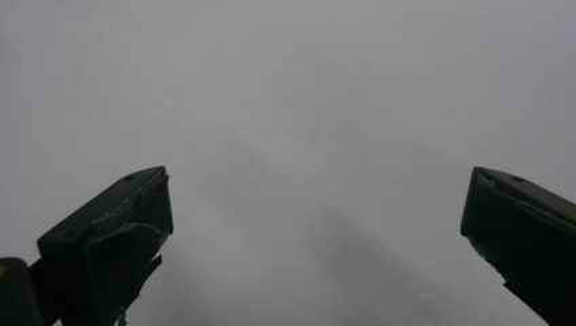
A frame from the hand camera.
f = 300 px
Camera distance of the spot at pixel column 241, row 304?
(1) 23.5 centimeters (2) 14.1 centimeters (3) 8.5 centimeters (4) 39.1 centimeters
2
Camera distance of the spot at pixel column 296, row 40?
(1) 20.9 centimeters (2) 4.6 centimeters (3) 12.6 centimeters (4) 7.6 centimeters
1
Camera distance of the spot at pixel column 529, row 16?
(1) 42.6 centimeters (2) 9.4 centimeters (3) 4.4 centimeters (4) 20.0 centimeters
4
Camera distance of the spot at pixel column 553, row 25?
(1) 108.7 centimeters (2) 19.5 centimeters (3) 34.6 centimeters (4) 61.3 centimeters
2
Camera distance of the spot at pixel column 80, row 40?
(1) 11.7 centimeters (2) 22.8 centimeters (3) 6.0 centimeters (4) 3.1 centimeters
2
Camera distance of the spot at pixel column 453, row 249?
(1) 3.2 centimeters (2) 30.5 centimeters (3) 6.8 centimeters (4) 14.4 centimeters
4
